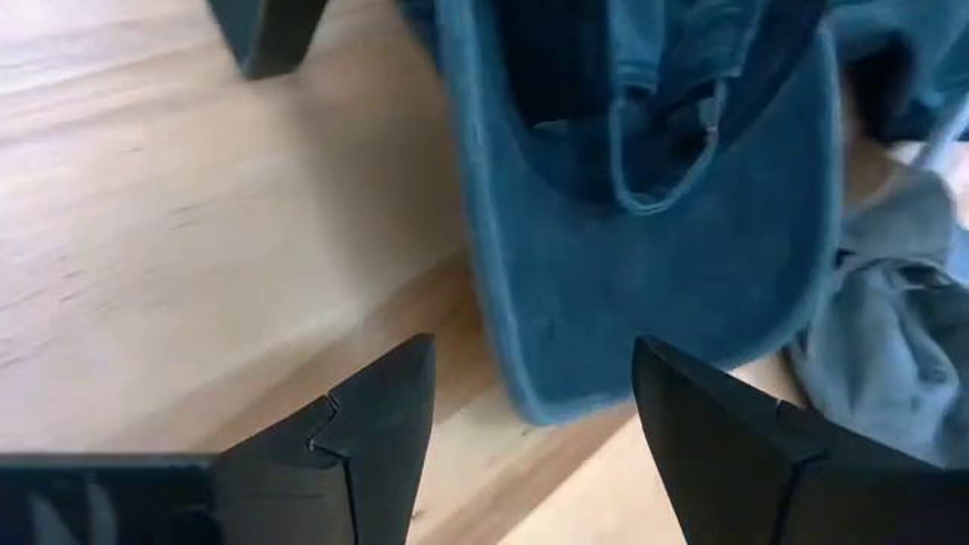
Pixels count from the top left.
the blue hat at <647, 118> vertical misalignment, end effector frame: up by 48 mm
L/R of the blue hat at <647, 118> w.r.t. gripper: right
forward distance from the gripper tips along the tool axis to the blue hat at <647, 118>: 97 mm
